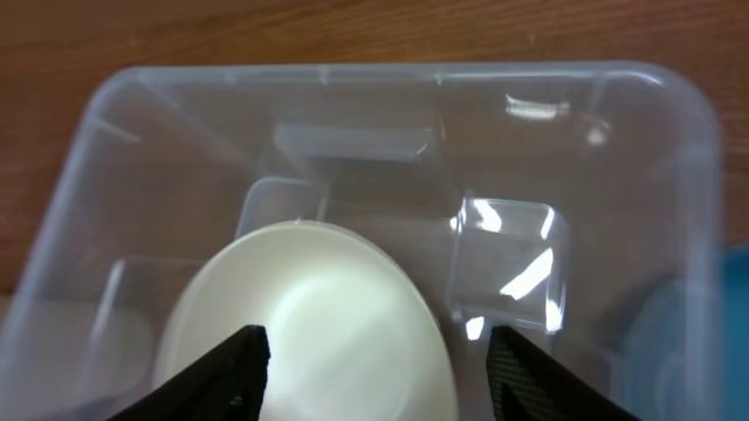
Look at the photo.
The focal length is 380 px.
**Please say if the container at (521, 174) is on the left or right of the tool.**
Right, I think.

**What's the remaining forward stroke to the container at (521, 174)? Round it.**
14 cm in the pointing direction.

